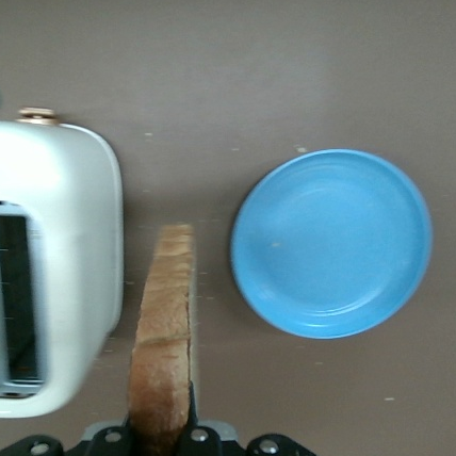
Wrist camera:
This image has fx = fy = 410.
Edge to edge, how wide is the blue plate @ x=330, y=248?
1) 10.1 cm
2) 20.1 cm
2
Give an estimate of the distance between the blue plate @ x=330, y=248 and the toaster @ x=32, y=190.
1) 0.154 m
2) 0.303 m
2
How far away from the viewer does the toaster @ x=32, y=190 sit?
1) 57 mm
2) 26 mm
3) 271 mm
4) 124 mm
3
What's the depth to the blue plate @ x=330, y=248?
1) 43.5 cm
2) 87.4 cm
1
